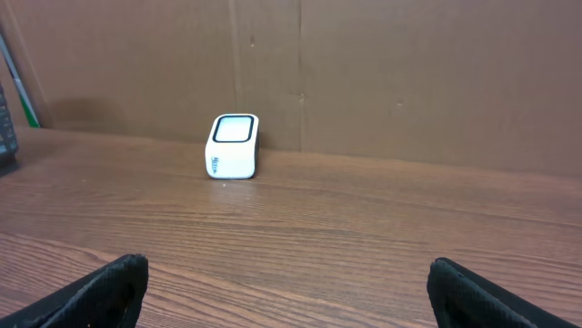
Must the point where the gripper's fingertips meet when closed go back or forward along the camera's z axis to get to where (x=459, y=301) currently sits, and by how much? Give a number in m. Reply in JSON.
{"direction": "back", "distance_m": 0.017}

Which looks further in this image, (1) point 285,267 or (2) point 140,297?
(1) point 285,267

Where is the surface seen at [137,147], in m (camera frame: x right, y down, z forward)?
(-0.360, -0.037, 0.702)

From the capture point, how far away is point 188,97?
692 millimetres

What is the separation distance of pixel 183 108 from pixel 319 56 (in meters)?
0.350

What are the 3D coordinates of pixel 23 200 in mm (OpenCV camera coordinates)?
(-446, 64, 491)

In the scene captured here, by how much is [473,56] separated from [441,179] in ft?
0.713

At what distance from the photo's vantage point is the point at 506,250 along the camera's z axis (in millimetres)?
363

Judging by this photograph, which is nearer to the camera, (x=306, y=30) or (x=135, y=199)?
(x=135, y=199)

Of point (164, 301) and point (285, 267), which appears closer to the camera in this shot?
point (164, 301)

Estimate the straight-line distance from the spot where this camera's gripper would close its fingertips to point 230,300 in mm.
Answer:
244

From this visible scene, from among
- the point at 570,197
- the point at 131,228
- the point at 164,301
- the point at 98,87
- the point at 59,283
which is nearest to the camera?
the point at 164,301

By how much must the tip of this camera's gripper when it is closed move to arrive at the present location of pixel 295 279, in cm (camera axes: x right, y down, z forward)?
(0.8, 9.5, 23.4)

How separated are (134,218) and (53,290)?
0.443ft

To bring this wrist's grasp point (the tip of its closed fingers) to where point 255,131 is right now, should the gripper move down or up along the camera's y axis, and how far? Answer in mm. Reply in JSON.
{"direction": "up", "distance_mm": 94}

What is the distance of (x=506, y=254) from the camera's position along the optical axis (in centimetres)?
35.7

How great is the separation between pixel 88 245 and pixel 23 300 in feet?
0.283

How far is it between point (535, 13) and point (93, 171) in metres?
0.826

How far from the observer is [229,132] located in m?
0.559

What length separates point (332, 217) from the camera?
0.433 metres

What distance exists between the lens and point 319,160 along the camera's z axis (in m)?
0.610

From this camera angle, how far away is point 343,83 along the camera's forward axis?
0.578m

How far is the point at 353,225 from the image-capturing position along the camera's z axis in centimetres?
41.4

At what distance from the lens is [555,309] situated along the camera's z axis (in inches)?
11.37

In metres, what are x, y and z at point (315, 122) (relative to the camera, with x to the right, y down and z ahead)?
(0.057, -0.085, 0.627)

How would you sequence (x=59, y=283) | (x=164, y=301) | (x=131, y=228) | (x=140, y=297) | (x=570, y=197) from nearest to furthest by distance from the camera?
(x=140, y=297) < (x=164, y=301) < (x=59, y=283) < (x=131, y=228) < (x=570, y=197)

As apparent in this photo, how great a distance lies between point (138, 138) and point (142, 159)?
159 mm
